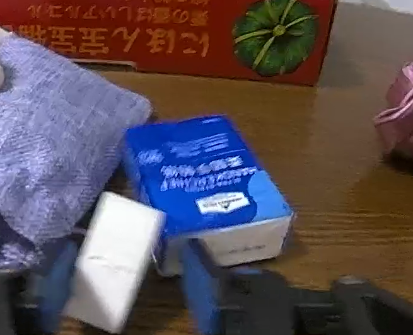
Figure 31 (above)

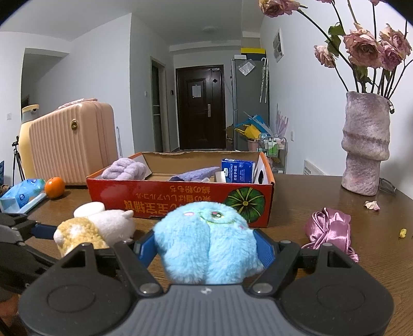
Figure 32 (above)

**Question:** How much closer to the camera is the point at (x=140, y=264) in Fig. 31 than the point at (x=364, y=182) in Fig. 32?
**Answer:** 210 millimetres

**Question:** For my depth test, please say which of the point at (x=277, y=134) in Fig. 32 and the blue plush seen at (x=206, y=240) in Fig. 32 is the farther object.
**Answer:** the point at (x=277, y=134) in Fig. 32

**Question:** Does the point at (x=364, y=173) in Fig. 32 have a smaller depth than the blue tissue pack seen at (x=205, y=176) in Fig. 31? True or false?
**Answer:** false

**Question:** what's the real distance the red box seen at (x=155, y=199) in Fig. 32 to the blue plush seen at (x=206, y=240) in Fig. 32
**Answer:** 194 millimetres

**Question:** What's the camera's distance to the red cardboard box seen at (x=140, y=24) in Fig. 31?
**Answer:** 304 millimetres

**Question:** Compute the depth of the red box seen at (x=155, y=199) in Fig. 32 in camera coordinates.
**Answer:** 292 millimetres

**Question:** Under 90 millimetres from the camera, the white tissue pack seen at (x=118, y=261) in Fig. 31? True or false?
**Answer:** false

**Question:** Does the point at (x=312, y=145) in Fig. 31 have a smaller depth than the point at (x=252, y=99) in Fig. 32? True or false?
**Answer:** true

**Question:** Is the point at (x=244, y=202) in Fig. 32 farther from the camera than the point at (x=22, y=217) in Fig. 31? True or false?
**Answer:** true

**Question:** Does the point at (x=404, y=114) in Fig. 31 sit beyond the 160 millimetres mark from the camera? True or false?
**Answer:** true

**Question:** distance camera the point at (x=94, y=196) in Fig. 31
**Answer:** 196 millimetres

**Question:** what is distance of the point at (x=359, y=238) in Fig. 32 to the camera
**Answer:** 221 millimetres

